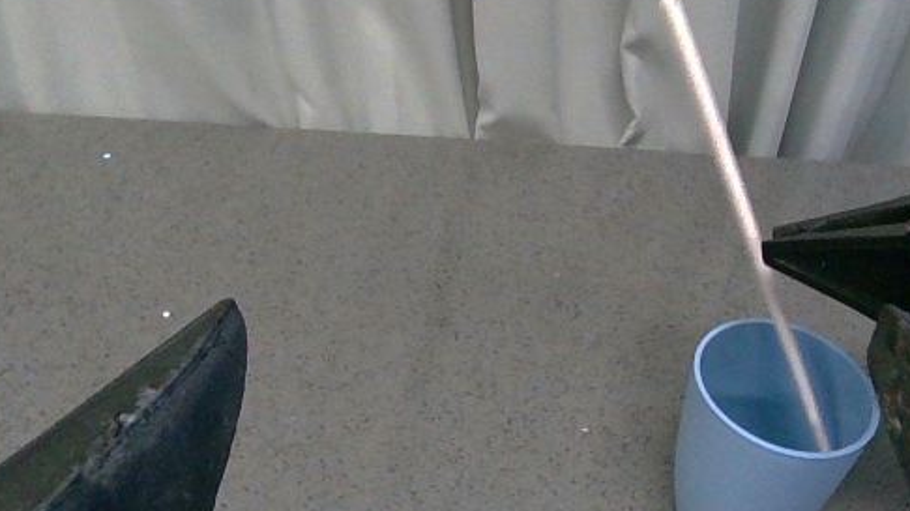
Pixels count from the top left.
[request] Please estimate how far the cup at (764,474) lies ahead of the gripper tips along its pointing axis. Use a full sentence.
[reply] The along-axis distance from the fingertips to the cup at (764,474) works out to 5.0 inches.
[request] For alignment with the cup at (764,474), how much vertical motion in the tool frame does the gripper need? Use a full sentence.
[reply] Relative to where the jaws point in the wrist view, the cup at (764,474) is 7.3 inches down.
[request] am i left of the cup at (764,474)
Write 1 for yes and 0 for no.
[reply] 1
